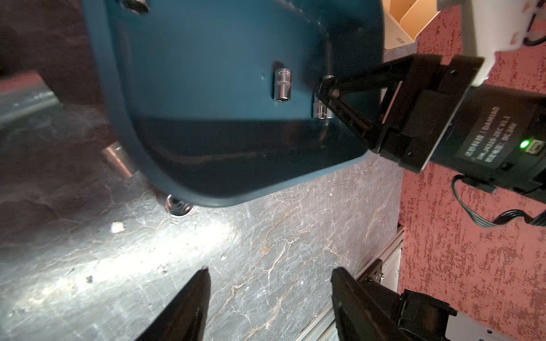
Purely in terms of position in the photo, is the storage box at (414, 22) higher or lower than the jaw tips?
The storage box at (414, 22) is higher in the photo.
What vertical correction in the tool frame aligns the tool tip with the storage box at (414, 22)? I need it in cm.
Move the gripper 15.0 cm up.
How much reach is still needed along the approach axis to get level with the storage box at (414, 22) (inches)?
About 12.9 in.
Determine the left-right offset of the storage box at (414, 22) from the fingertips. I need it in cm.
24.0 cm to the right, more or less.
